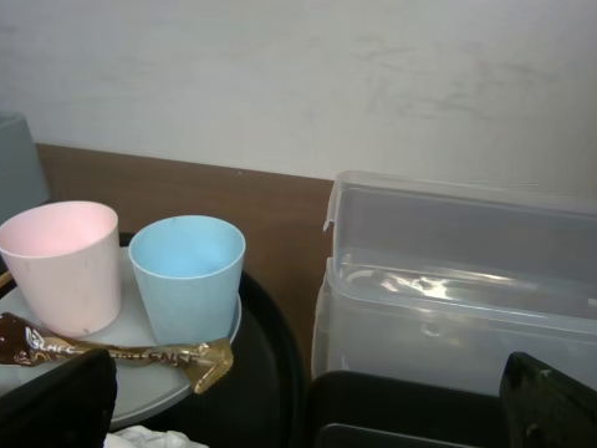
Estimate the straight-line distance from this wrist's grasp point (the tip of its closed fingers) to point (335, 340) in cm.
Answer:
16.3

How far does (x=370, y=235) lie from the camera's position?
41.8 cm

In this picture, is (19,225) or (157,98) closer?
(19,225)

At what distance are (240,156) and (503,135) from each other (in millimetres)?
387

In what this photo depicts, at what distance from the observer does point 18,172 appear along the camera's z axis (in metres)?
0.459

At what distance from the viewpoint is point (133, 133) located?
643mm

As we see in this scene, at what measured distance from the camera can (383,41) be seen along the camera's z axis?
52.7 centimetres

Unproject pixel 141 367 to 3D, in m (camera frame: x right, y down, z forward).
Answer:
(-0.113, 0.103, 0.291)

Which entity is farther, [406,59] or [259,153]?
[259,153]

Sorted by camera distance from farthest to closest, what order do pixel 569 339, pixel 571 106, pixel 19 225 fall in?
pixel 571 106, pixel 19 225, pixel 569 339

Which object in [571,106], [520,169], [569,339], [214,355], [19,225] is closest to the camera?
[569,339]

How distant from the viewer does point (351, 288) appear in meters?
0.232

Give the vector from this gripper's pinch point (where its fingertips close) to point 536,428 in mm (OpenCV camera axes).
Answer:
(46, 7, -15)

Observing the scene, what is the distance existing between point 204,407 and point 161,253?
0.360ft

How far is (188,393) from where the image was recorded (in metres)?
0.255

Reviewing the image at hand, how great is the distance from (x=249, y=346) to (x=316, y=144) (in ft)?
1.203

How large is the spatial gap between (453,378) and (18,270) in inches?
11.31

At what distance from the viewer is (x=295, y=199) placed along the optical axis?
0.562 metres

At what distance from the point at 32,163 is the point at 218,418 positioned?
0.393 meters

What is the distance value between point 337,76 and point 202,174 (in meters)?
0.244

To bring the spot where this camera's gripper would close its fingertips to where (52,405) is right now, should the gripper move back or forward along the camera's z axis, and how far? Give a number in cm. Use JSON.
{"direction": "back", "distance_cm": 2.2}

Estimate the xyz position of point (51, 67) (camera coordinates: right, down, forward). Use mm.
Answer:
(-372, -236, 609)

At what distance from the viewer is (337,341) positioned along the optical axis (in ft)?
0.826

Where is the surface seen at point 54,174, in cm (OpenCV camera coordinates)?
(-34.5, -7.0, 57.3)

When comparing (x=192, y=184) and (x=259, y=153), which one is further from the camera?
(x=259, y=153)

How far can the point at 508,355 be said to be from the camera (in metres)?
0.235

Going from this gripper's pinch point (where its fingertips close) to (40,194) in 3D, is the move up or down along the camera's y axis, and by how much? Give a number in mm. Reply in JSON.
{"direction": "up", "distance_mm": 70}
